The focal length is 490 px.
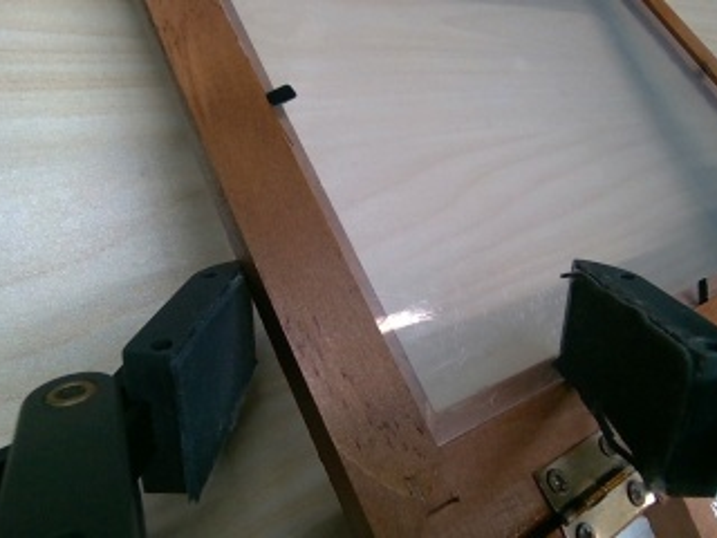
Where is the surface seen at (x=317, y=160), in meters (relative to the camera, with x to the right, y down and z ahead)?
(-0.012, -0.033, 0.146)

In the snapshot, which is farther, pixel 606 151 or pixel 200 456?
pixel 606 151

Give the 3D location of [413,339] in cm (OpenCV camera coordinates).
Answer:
(1.6, 2.0, 13.9)

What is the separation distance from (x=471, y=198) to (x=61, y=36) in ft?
0.422

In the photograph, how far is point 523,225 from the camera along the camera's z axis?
0.177 m

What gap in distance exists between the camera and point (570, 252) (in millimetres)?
183

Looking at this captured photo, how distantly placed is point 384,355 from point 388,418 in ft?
0.034

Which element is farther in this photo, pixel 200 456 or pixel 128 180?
pixel 128 180

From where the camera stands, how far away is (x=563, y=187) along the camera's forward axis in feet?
0.640

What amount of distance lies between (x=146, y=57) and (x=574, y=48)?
202 mm

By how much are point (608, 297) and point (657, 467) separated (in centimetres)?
2.7

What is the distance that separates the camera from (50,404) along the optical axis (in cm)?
6.1

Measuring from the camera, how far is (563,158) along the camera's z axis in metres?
0.202

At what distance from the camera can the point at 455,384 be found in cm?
14.0

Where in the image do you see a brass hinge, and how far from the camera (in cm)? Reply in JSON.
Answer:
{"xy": [594, 494], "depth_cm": 8.7}

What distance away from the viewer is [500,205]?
17.5 centimetres

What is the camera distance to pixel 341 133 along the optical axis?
15.4 centimetres

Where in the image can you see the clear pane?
(518, 169)

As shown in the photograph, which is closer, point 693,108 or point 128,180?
point 128,180
